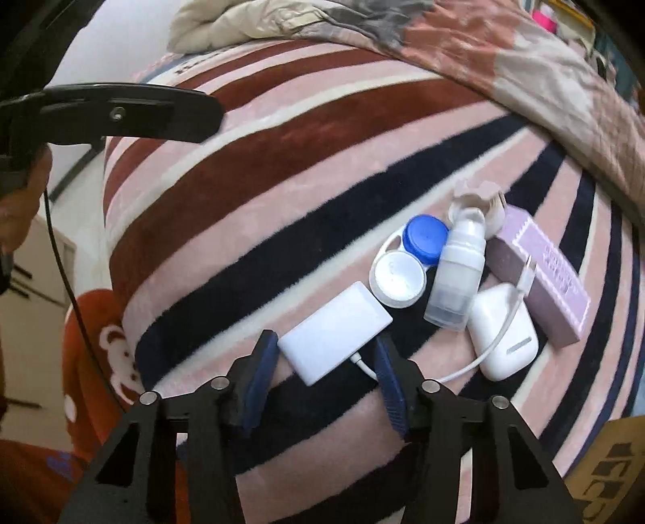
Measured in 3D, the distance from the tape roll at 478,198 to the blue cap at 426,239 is 4.8 centimetres.
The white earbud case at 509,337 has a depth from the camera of 10.0 centimetres.
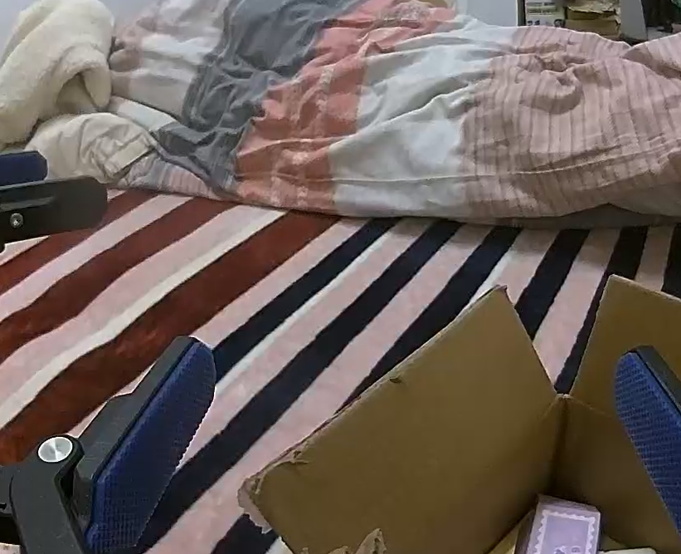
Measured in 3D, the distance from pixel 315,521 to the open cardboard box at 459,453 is 7.0 centimetres.
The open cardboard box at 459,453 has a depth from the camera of 20.6 centimetres.
